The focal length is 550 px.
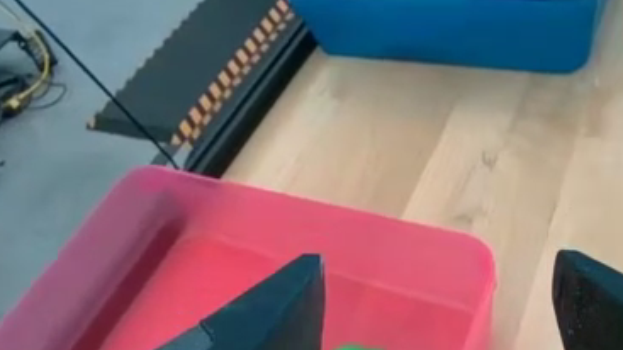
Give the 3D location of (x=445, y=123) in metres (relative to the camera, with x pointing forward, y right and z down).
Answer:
(0.407, 0.102, -0.039)

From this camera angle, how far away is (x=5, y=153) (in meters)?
2.234

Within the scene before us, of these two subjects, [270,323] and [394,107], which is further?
[394,107]

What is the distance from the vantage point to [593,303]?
82mm

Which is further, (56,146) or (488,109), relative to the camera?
(56,146)

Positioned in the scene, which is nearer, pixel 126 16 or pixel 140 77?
pixel 140 77

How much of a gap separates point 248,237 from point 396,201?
0.103 meters

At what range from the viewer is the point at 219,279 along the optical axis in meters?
0.384

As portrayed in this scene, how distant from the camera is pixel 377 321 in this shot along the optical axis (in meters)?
0.321

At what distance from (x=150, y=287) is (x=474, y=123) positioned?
0.260 m

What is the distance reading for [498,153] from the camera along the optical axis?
0.370 meters

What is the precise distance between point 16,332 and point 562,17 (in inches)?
15.33

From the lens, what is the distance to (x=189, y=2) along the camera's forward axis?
8.477 ft

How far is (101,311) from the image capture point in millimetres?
379

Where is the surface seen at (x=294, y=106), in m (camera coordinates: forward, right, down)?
(0.481, -0.013, -0.059)

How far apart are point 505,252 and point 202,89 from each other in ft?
6.142

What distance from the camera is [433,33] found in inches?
16.61

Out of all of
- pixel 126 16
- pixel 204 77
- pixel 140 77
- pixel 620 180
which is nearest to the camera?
pixel 620 180

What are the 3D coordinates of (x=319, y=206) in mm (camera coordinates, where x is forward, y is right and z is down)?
(306, 6, 17)

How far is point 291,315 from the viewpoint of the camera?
84mm

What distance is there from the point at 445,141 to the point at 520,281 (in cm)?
12.6

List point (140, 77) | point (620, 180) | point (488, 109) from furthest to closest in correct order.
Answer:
point (140, 77) > point (488, 109) > point (620, 180)

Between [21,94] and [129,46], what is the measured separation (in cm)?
47.7
